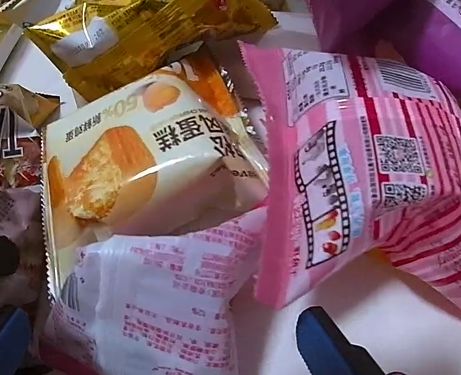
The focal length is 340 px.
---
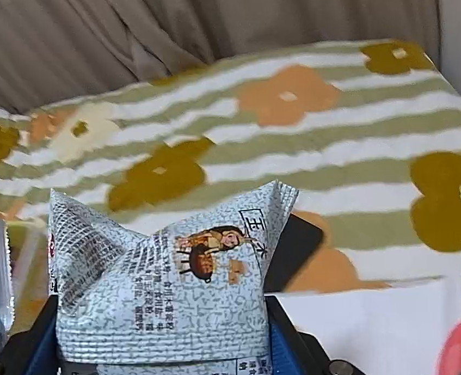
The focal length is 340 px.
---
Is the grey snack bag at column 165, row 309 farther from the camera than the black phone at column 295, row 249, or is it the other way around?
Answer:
Looks like the black phone.
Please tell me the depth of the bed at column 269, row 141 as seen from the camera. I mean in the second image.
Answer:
Around 82.8 centimeters.
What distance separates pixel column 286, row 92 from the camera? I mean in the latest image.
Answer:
Close to 93.7 centimeters.
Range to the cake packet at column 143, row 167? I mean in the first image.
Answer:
12.5 centimeters from the camera.
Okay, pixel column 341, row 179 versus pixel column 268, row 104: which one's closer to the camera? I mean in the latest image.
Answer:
Pixel column 341, row 179 is nearer the lens.
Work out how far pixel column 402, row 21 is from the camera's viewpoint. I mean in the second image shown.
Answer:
108.9 centimeters, roughly.
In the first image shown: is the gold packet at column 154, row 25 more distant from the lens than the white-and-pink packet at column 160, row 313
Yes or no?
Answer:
yes
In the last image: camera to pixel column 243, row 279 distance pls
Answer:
I'd estimate 10.5 centimeters.
